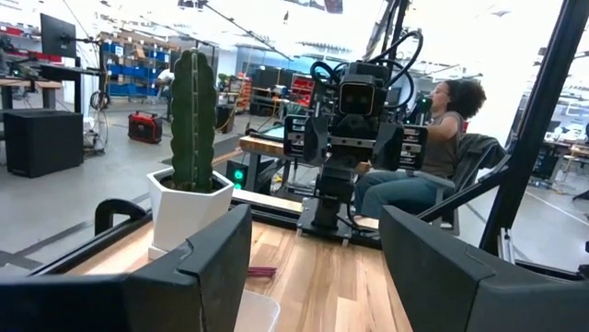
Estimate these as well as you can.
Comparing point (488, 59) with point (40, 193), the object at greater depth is point (488, 59).
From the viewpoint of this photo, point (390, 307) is 0.50 m away.
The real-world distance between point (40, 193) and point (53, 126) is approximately 0.69 m.
